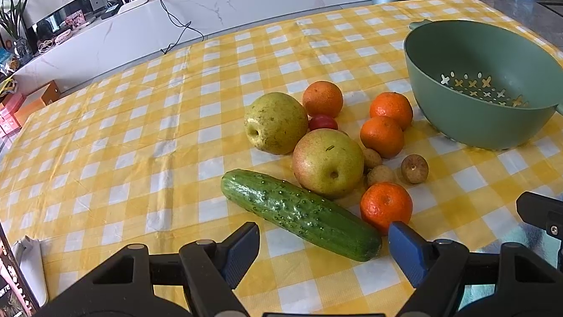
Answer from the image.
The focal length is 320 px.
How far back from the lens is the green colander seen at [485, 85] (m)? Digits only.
0.397
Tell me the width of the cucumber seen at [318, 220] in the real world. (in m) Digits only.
0.036
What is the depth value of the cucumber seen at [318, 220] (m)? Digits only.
0.239
